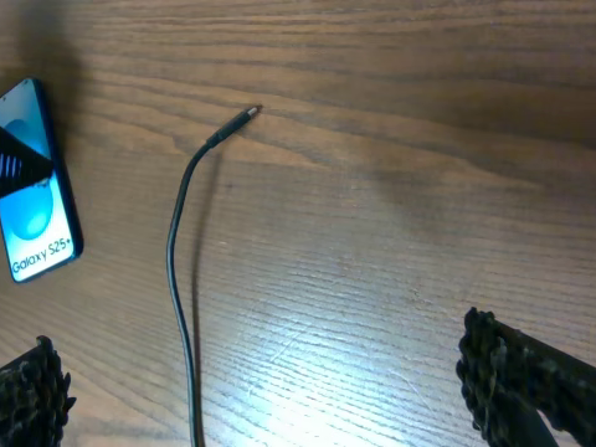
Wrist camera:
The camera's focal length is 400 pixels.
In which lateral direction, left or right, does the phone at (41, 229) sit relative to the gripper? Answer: left
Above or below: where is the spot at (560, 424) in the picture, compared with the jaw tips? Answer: below
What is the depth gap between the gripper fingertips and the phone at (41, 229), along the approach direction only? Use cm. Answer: about 20.4 cm
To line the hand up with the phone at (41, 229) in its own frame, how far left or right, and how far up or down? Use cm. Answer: left 16.0 cm and down 6.2 cm
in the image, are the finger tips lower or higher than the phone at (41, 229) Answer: lower
